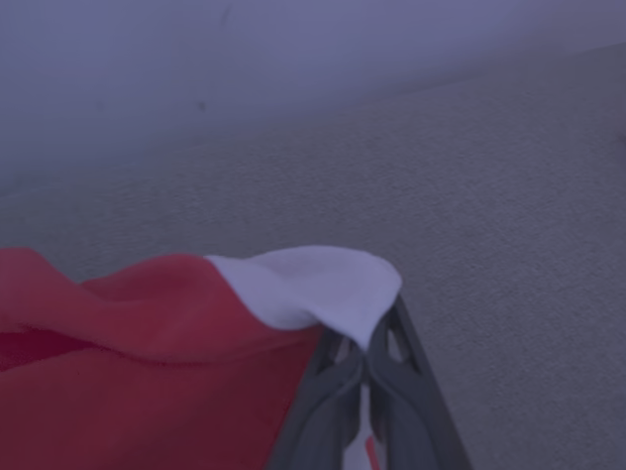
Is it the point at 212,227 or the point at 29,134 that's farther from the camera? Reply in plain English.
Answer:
The point at 29,134 is more distant.
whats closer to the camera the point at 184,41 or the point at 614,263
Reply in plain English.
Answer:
Closer: the point at 614,263
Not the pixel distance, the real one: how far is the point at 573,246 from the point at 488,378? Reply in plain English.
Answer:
Around 0.122 meters, point to point.
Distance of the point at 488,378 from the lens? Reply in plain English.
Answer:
Estimated at 0.245 meters.
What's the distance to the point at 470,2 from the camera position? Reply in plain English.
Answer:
Close to 0.536 meters.
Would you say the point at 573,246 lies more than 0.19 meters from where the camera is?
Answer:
yes
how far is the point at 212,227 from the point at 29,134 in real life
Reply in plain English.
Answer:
Roughly 0.232 meters.
